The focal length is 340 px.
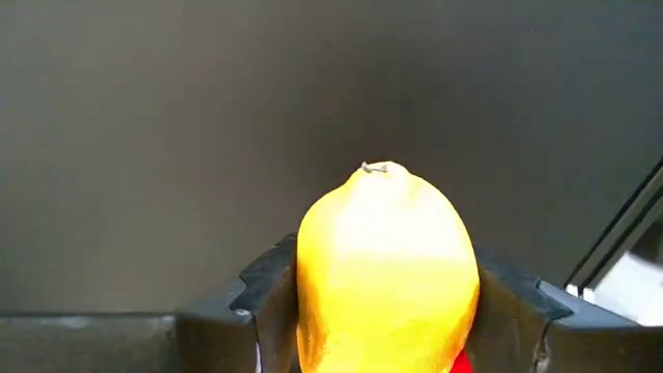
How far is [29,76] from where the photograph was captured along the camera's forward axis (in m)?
0.121

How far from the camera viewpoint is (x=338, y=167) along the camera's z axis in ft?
0.508

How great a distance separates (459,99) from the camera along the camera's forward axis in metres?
0.147

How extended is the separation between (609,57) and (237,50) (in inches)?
6.27

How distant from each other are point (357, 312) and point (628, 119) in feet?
0.581

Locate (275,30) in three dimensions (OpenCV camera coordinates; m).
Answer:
(-0.022, -0.060, 0.124)

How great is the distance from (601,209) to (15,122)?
284 mm

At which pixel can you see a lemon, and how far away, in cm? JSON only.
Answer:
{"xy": [385, 271], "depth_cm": 7.2}

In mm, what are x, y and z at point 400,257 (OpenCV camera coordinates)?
(14, 14, 73)

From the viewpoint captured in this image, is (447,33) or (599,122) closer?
(447,33)

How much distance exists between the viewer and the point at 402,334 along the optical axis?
7.3 cm

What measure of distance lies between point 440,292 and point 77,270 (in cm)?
17.7

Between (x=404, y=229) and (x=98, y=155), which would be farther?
(x=98, y=155)

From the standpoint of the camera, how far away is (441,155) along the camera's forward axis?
0.159 m

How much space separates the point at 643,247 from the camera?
0.672ft

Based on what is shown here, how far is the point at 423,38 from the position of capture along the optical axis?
0.435 ft

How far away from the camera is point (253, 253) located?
0.173 m

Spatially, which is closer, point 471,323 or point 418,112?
point 471,323
